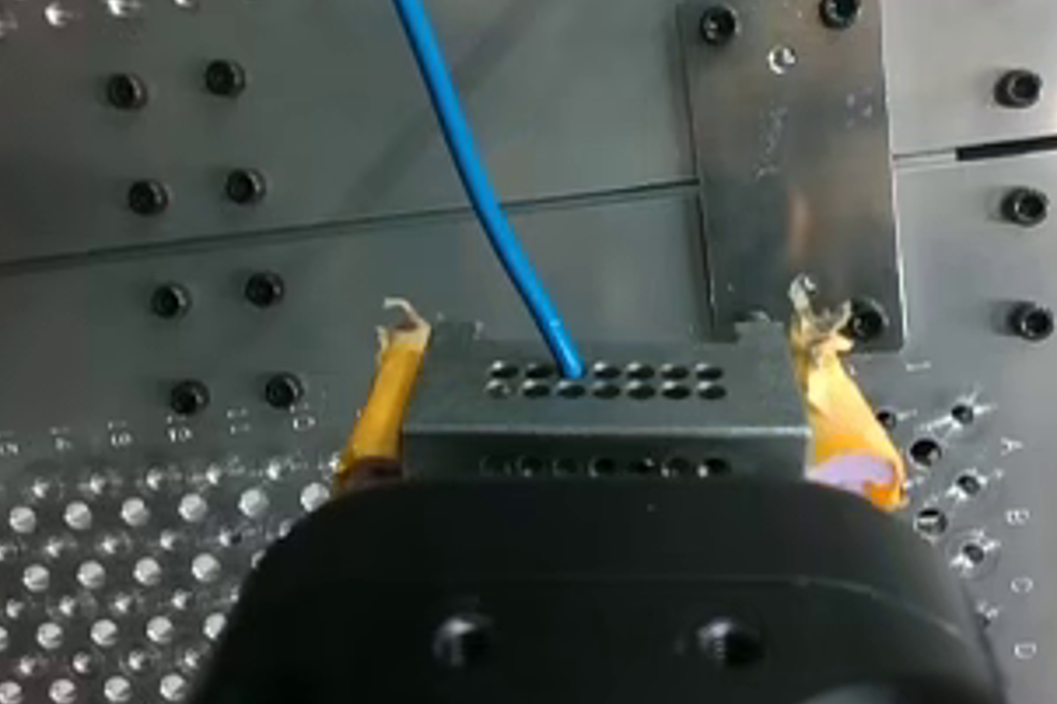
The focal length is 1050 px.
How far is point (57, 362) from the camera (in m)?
0.327
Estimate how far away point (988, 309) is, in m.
0.298
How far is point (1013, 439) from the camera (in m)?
0.306
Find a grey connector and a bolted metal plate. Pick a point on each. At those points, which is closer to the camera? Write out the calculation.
Grey connector: at (600, 432), depth ≈ 10.6 cm
Bolted metal plate: at (792, 159), depth ≈ 28.9 cm
Compare the depths: 10.6 < 28.9
Answer: grey connector
